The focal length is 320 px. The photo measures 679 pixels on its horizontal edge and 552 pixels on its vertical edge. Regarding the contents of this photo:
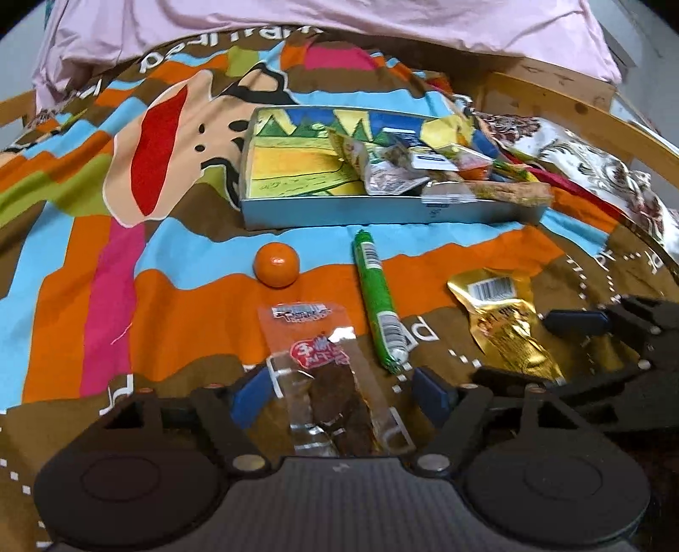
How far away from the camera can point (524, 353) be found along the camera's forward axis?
6.88 inches

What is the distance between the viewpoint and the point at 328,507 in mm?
48

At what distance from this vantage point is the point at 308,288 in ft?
0.731

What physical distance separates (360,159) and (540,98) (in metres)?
0.541

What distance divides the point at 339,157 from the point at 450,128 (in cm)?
22.6

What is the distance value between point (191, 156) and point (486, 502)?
1.359 ft

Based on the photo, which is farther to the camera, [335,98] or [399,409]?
[335,98]

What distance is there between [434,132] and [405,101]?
9.3 cm

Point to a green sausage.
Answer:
(375, 297)

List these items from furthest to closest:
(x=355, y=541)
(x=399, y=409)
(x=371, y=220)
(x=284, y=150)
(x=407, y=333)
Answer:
(x=284, y=150) → (x=371, y=220) → (x=407, y=333) → (x=399, y=409) → (x=355, y=541)

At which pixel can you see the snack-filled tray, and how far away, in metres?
(339,212), 0.276 metres

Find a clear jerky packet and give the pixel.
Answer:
[328,382]

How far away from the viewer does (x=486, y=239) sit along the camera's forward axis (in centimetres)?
29.1

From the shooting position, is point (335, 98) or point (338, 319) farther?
point (335, 98)

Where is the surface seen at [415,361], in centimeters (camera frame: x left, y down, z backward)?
(-4.3, 3.9, -17.7)

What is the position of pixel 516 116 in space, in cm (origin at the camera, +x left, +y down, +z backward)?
(-35.7, -36.0, -49.0)

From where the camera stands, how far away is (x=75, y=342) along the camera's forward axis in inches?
5.11

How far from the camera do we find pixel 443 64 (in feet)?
2.361

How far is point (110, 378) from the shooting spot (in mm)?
113

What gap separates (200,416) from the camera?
0.077m
